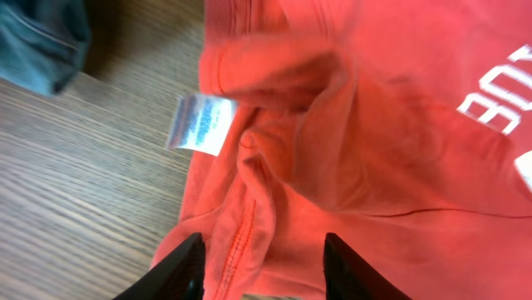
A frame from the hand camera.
State whether the red cloth at pixel (355, 158) lies to the right or left of the blue cloth at pixel (45, 32) as seen in the image. Answer: Right.
For the white tag at pixel (205, 112), the stationary target, which direction must the red cloth at pixel (355, 158) be moved horizontally in the image? Answer: Left.
To head to the blue cloth at pixel (45, 32), should the red cloth at pixel (355, 158) move down or up in the image? Answer: Up.
Should the white tag at pixel (205, 112) go down or up in the frame in order to reach the blue cloth at pixel (45, 32)? Answer: Up.
